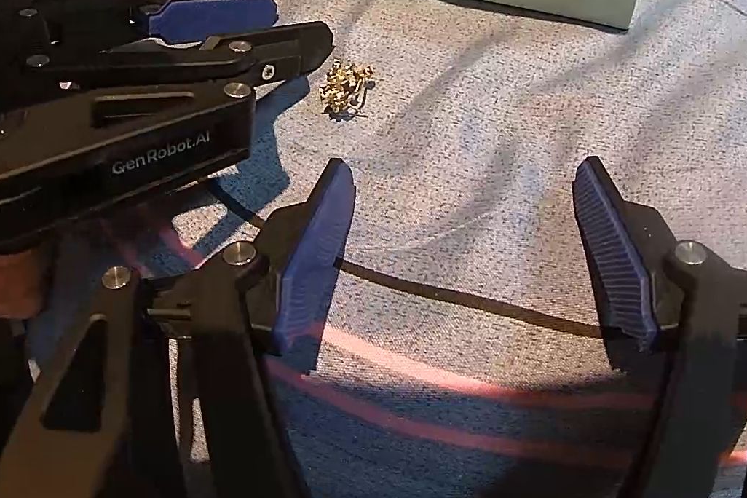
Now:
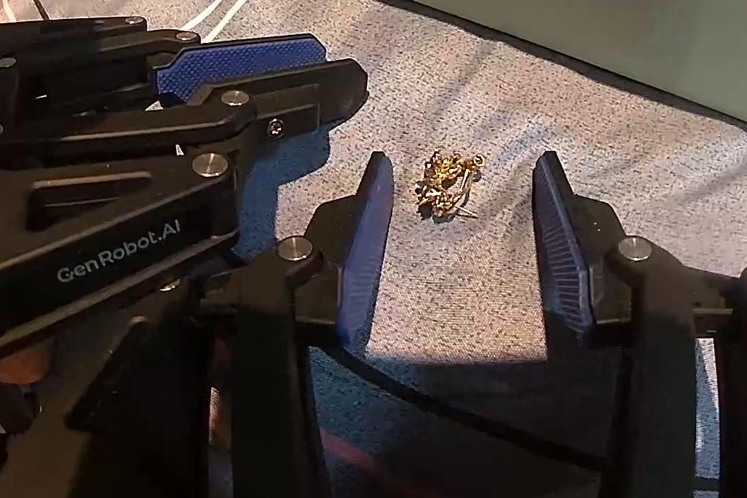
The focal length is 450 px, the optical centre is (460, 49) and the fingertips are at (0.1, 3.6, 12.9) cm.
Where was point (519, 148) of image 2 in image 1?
[401, 62]
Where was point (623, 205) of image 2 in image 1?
[488, 92]
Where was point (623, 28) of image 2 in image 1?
out of view
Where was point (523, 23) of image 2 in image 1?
out of view
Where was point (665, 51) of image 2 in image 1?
out of view
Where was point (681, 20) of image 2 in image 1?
out of view
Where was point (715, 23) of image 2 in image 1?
out of view
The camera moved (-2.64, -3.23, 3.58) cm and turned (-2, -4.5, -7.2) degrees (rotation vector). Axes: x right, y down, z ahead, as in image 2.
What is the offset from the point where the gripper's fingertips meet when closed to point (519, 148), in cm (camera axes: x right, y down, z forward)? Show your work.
Match in image 1: (401, 62)
Lens distortion: small
Corrected for the turn = (401, 62) rotated by (2, 4.5, 7.2) degrees = (436, 41)
Parallax in y = 41 - 148 = -107 px
Pixels from centre = 41 - 49 = -8 px
Depth = (focal length * move down - pixels from centre * move ahead) / parallax = (450 * (-3.23) - (-8) * 3.58) / (-107) = (-1453.5 - (-28.64)) / (-107) = -1424.86 / (-107) = 13.3 cm
Right of the camera = (x - centre x) * depth / focal length = (519 - 460) * 13.3 / 450 = 1.7 cm
Down from the camera = (y - centre y) * depth / focal length = (148 - 49) * 13.3 / 450 = 2.9 cm
From the fingertips = (right, down, depth) - fingertips = (1.7, 2.9, 13.3) - (0.1, 3.6, 12.9) = (1.6, -0.7, 0.4) cm
If I closed now, would that point be between the fingertips? maybe
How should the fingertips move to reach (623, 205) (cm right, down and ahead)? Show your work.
Match in image 1: (488, 92)
Lens distortion: too large to triangulate
Estimated depth ~ 11.3 cm
Right of the camera ~ 4.5 cm
Down from the camera ~ 4.3 cm
From the fingertips = (right, down, depth) - fingertips = (4.5, 4.3, 11.3) - (0.1, 3.6, 12.9) = (4.4, 0.7, -1.6) cm
If I closed now, would that point be between the fingertips? maybe
